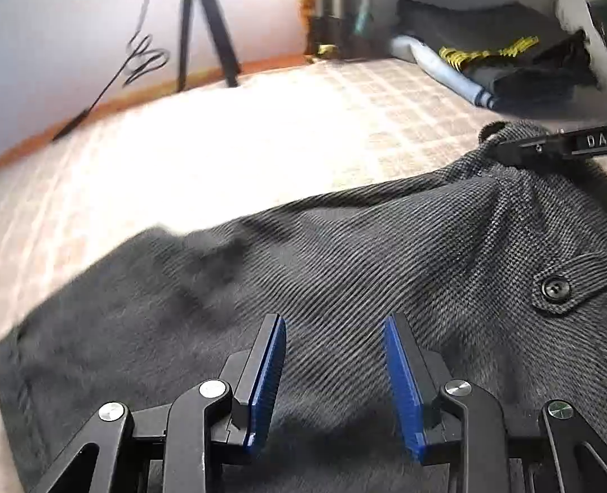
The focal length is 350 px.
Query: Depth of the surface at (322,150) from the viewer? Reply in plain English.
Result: 30.0 cm or so.
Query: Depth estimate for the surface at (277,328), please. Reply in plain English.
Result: Around 10.1 cm.
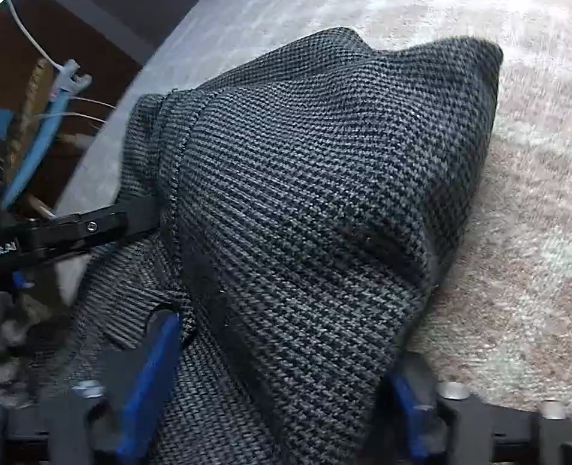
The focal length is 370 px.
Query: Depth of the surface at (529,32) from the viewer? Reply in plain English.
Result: 11.4 cm or so.
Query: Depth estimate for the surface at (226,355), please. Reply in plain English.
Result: Around 11.2 cm.
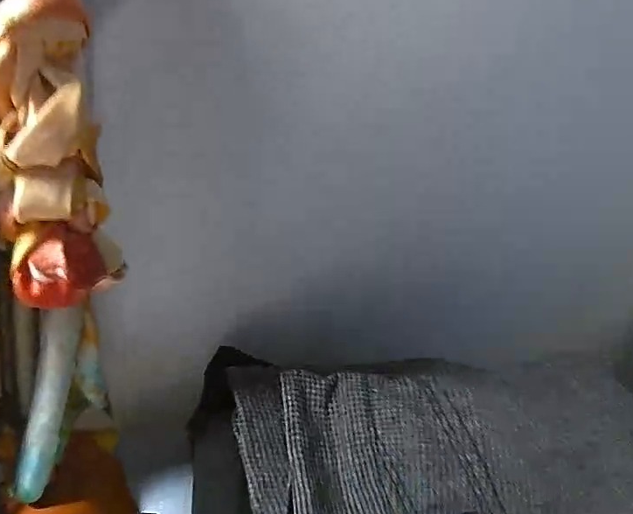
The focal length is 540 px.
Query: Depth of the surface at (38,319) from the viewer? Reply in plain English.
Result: 19.8 cm or so.
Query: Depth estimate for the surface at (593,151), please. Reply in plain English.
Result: Around 32.3 cm.
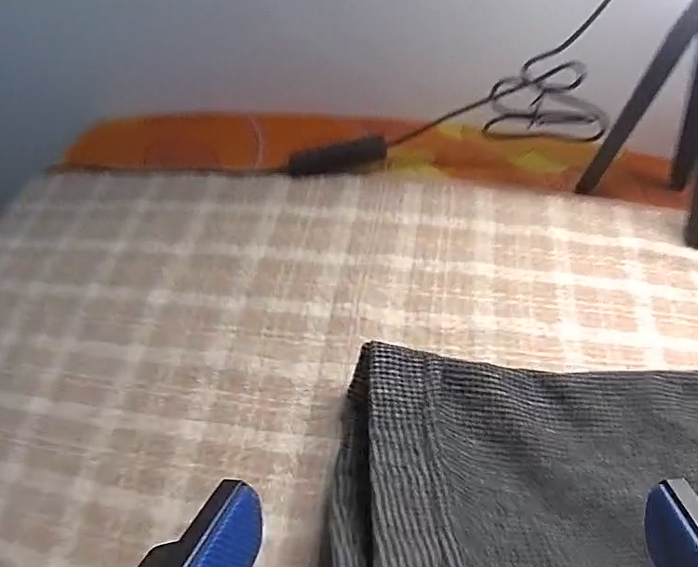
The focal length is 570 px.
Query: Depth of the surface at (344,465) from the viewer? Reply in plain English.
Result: 24.2 cm or so.
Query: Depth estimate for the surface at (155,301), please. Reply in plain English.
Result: Around 33.3 cm.
